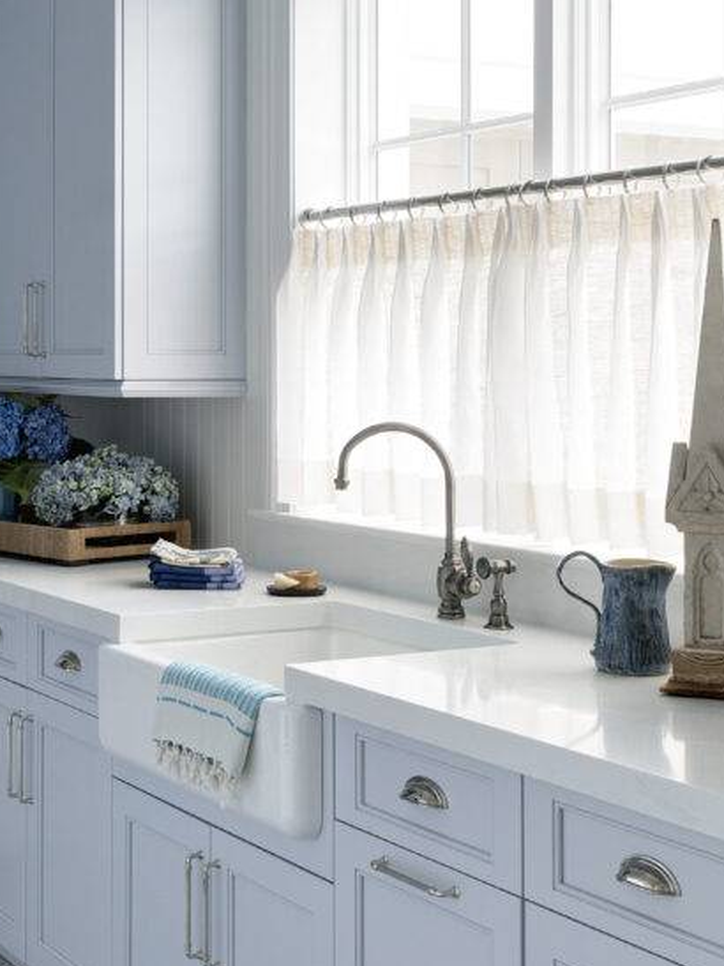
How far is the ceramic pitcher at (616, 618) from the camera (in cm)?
259.6
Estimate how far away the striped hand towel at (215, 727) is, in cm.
278.7
